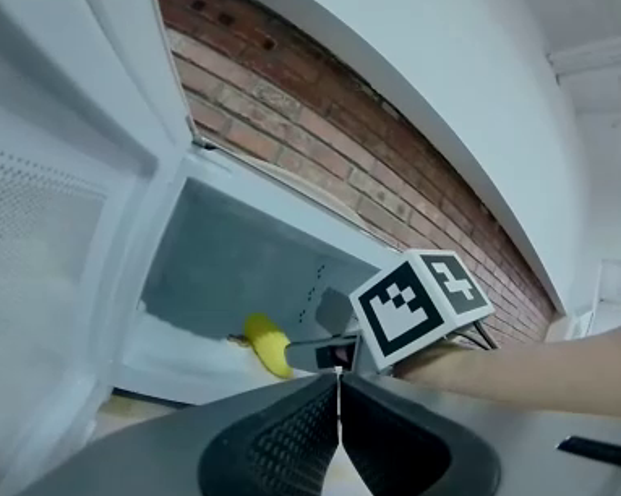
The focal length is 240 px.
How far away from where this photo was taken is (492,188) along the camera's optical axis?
69.2 centimetres

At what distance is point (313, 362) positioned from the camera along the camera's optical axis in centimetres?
22.9

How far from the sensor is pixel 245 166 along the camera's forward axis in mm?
204

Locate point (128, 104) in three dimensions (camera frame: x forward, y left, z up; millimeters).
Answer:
(83, 76, 60)

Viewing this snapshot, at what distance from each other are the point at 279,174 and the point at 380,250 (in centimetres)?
14.2

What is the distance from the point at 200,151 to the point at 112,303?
0.439ft

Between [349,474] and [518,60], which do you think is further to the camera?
[518,60]

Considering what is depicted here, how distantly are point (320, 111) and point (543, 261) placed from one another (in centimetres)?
137.5

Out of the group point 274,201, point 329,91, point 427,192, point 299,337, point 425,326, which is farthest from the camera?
point 427,192

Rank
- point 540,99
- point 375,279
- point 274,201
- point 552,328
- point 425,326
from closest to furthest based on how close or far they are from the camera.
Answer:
point 425,326, point 375,279, point 274,201, point 540,99, point 552,328

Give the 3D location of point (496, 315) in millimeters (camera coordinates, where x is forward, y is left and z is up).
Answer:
(1057, -979, -355)

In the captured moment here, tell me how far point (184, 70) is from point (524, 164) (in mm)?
1191

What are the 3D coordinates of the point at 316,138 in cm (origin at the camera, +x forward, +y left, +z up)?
(54.9, -1.2, 25.7)

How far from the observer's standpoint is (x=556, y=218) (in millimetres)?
1047

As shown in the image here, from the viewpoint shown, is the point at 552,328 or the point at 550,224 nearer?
the point at 550,224

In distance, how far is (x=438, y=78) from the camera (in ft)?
1.69

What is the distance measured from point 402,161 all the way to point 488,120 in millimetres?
349

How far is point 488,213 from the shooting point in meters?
0.89

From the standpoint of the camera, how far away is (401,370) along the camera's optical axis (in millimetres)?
166

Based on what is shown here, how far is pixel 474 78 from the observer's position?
58.3 cm

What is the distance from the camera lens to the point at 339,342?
209mm

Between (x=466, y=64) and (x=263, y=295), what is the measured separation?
871mm

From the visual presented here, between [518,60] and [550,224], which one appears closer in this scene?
[518,60]
